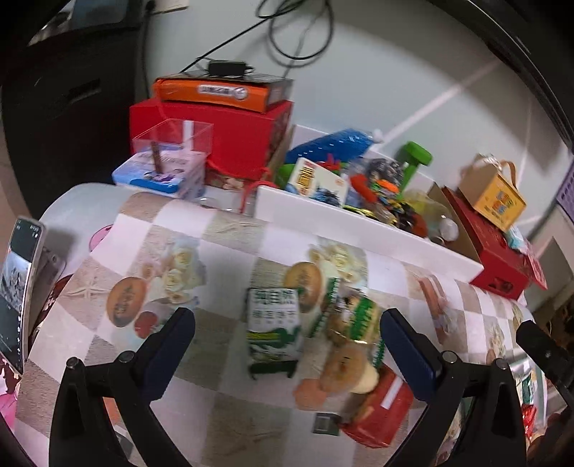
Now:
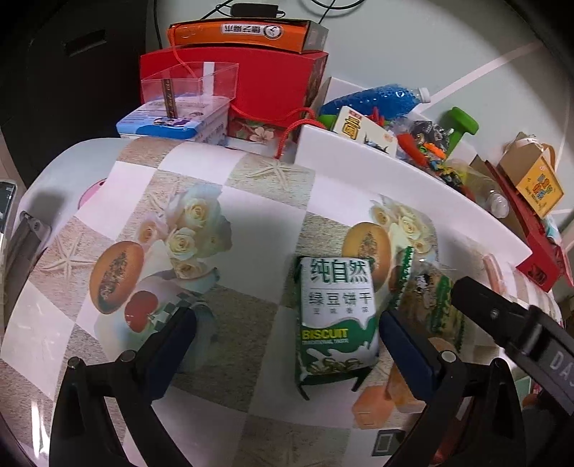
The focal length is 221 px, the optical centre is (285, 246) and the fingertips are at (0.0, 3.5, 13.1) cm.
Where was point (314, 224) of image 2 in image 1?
[263, 265]
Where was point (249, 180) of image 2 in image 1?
[218, 234]
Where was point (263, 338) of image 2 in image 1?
[227, 342]
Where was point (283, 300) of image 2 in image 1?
[240, 317]
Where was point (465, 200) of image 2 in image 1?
[400, 234]
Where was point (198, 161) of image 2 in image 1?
[181, 218]
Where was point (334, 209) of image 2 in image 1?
[279, 253]
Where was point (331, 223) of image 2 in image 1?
[275, 264]
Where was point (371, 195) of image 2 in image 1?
[312, 239]
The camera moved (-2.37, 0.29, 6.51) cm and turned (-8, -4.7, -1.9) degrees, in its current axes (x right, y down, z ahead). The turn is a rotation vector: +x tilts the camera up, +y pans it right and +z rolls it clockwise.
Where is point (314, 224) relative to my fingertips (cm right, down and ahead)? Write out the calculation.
In image 1: (263, 265)
Lens distortion: small
Without the rotation = (263, 265) rotated by (8, 4.7, 1.9) degrees = (281, 234)
Parallax in x = 281 - 314 = -33 px
Pixels from centre = 281 - 285 = -4 px
Depth = (focal length * move right - pixels from centre * move ahead) / parallax = (221 * (-2.37) - (-4) * 6.51) / (-33) = (-523.77 - (-26.04)) / (-33) = -497.73 / (-33) = 15.1 cm
Right of the camera = (x - centre x) * depth / focal length = (314 - 285) * 15.1 / 221 = 2.0 cm
Down from the camera = (y - centre y) * depth / focal length = (224 - 246) * 15.1 / 221 = -1.5 cm
Offset = (right, down, depth) - fingertips = (2.0, -1.5, 15.1) - (0.0, 3.5, 13.1) = (2.0, -5.0, 2.0) cm
Between the fingers? no
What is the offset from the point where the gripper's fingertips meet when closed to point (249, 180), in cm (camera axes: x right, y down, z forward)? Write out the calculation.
In image 1: (218, 234)
Lens distortion: too large to triangulate
Depth ~ 15.4 cm
Right of the camera ~ -2.6 cm
Down from the camera ~ -4.8 cm
Offset = (right, down, depth) - fingertips = (-2.6, -4.8, 15.4) - (0.0, 3.5, 13.1) = (-2.6, -8.3, 2.3) cm
Between the fingers? no
